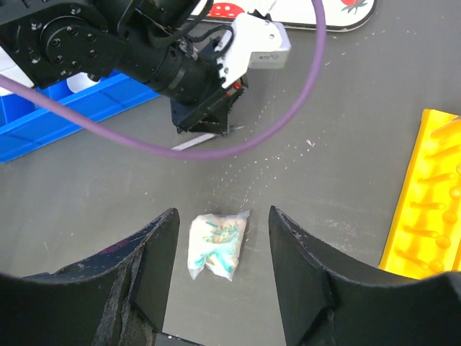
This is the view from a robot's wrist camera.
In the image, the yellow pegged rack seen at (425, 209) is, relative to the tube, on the right.
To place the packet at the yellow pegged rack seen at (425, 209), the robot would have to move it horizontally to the right in the image.
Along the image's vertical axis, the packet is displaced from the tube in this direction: down.
